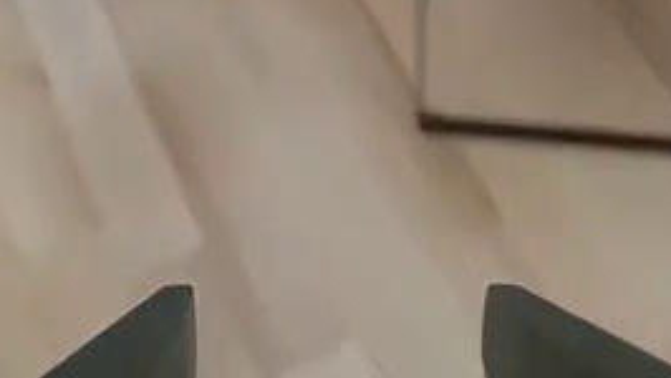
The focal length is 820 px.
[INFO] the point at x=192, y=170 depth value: 44.5 cm
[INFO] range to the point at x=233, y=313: 41.1 cm
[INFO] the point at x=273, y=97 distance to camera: 45.9 cm
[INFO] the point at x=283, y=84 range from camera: 46.2 cm
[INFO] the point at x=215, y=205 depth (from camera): 43.5 cm
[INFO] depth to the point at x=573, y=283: 40.3 cm
